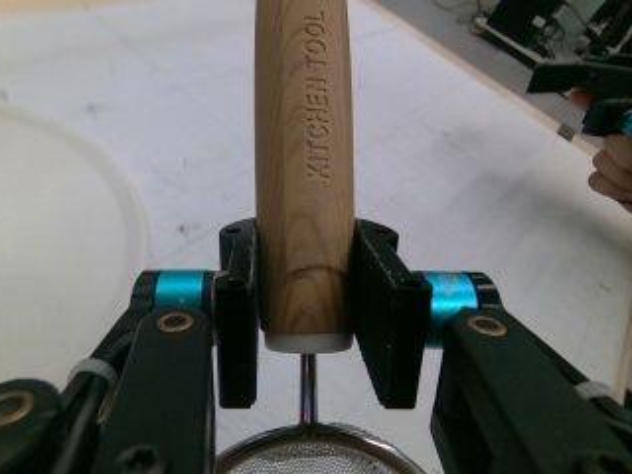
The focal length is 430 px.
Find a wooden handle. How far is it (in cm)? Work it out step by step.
Position in the image: (301, 83)
Opposite edges: (257, 176), (352, 176)
Size in the image = 352 - 257 = 95 px
Real size ≈ 1.9 cm
Depth = focal length · real size / size in the image = 430 · 1.9 / 95 = 8.6 cm
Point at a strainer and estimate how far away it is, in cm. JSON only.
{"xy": [313, 447], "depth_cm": 8.6}
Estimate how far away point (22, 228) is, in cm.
21.4
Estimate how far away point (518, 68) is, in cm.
299.8
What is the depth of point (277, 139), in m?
0.085
